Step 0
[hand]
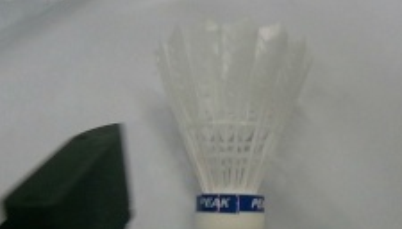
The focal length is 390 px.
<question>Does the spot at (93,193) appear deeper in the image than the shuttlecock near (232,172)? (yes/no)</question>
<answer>No.</answer>
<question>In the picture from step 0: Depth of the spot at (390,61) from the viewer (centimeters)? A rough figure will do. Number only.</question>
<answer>19</answer>
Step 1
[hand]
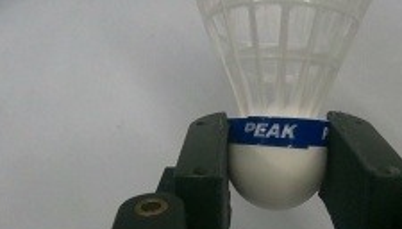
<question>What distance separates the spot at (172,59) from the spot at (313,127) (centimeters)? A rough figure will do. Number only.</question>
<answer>10</answer>
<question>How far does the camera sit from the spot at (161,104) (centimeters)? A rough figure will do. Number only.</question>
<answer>17</answer>
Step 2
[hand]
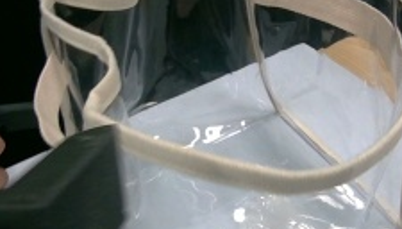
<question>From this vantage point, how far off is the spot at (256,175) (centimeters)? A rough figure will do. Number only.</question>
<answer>13</answer>
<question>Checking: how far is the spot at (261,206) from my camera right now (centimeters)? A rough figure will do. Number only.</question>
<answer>36</answer>
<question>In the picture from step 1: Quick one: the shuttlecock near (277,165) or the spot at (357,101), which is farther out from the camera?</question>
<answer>spot at (357,101)</answer>
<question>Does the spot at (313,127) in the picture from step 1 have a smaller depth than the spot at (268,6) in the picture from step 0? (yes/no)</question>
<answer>Yes.</answer>
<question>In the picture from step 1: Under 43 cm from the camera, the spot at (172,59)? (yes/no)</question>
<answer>Yes.</answer>
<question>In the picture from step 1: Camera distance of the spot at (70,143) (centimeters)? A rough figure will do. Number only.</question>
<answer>17</answer>
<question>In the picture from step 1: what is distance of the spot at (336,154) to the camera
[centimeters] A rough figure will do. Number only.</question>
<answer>9</answer>
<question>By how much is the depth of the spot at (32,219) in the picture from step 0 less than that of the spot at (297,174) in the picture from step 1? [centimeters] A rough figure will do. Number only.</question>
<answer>3</answer>
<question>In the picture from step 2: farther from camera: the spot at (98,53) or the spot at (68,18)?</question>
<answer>spot at (68,18)</answer>
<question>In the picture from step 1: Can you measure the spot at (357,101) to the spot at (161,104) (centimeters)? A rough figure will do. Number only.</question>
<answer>8</answer>
